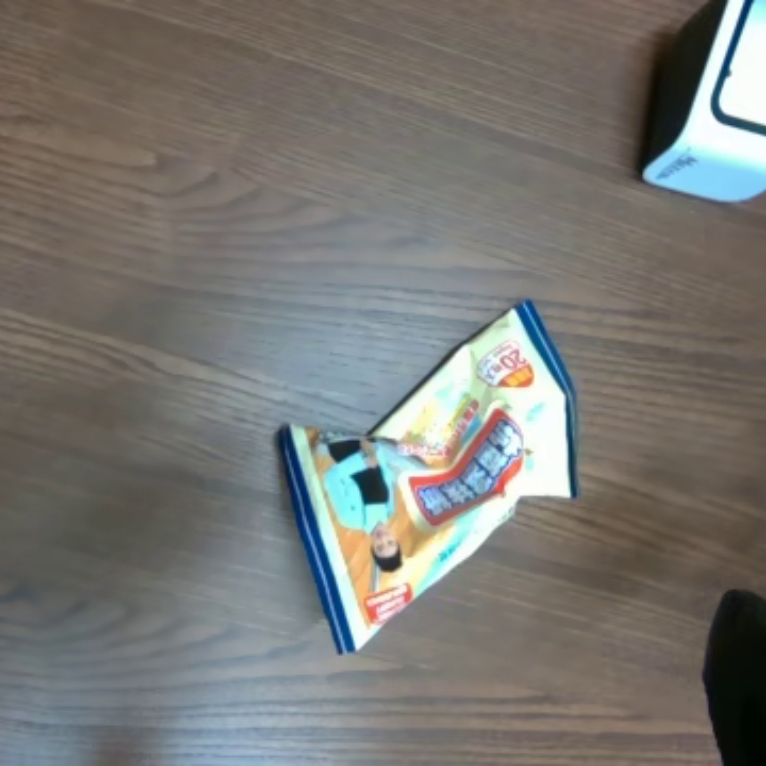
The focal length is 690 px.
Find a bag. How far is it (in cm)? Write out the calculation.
Position in the image: (437, 460)
Opposite edges: (305, 546), (573, 407)
Size in pixels = √((573 - 305)² + (546 - 407)²) = 302 px
Real size ≈ 19.4 cm
Distance = focal length · real size / size in pixels = 690 · 19.4 / 302 = 44.3 cm
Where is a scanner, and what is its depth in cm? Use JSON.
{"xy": [745, 96], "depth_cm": 43.9}
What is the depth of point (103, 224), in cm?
43.8
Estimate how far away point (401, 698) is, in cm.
46.0
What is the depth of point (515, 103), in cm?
48.8
